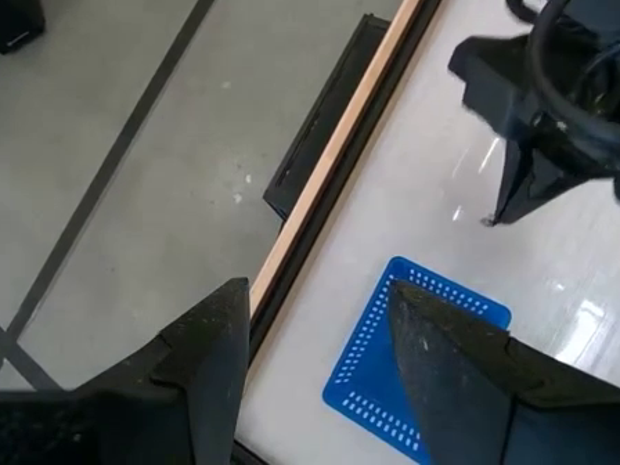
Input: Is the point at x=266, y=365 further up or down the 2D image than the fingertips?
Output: down
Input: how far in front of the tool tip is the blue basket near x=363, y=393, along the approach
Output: 26.6 cm
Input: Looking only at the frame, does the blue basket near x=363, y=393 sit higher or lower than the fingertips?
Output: lower
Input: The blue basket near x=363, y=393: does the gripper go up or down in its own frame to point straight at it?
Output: down
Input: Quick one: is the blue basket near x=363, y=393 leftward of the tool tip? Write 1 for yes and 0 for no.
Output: 0
